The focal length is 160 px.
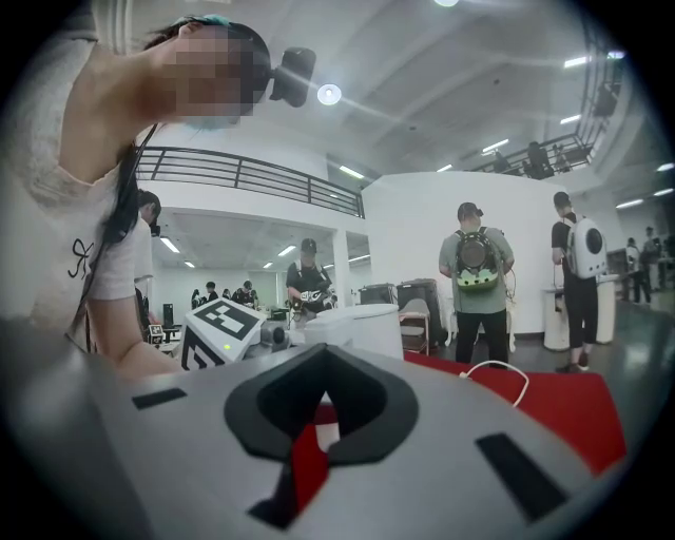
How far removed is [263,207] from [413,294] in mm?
2667

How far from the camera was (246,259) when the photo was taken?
14.446ft

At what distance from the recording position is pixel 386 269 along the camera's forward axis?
3.19 metres

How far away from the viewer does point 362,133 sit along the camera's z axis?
3.40 metres

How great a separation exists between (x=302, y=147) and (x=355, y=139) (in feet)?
4.87

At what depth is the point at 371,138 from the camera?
354.8 cm

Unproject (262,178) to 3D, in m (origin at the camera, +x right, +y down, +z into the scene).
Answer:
(-1.356, -1.683, 2.612)

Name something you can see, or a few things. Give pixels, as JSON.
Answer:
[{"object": "cord", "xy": [515, 372]}, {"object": "kettle", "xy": [354, 328]}]

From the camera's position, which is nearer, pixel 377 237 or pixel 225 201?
pixel 225 201

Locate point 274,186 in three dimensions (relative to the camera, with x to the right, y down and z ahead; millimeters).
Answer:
(-1143, -1577, 2754)

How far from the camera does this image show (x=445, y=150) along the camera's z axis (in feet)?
12.22

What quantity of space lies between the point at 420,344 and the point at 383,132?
15.898 feet

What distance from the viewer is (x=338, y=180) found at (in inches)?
148.70

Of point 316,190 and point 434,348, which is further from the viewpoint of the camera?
point 316,190

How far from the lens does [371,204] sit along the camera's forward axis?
3495 mm

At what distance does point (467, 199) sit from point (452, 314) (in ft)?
5.76

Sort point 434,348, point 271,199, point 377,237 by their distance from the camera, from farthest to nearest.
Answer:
1. point 377,237
2. point 271,199
3. point 434,348

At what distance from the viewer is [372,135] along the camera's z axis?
3467mm
